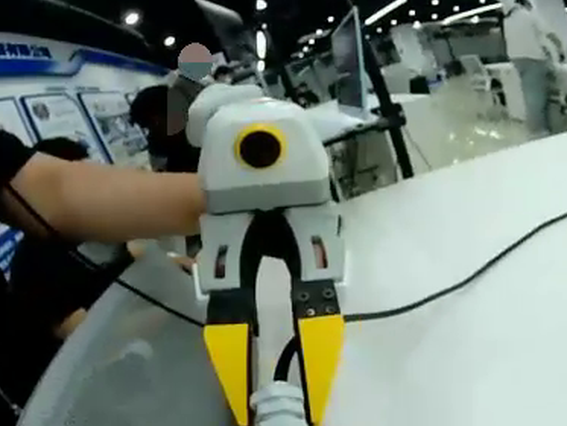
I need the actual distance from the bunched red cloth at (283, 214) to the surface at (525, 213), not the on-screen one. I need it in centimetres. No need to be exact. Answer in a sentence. I can't see the bunched red cloth here.
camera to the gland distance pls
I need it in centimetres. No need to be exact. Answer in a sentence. I'd estimate 10 cm.
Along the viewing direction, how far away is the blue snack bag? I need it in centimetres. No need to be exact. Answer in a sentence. This image doesn't seem to have a blue snack bag in it.
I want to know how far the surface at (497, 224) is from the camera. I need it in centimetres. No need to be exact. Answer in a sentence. I'd say 38 cm.
